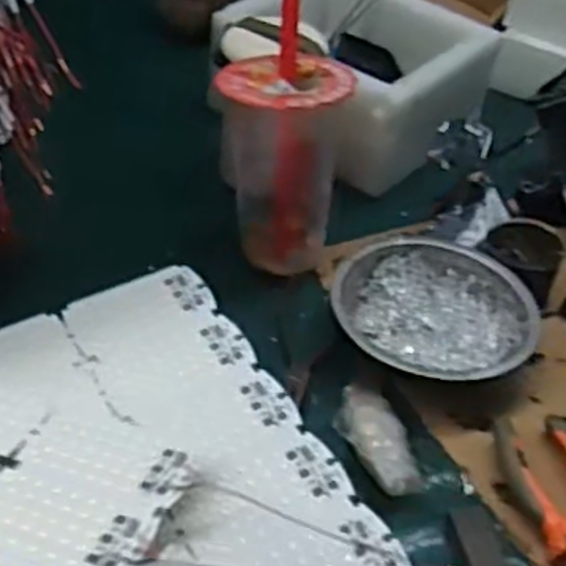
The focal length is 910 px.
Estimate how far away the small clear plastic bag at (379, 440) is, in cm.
52.6
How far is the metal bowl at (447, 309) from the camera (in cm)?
60.3
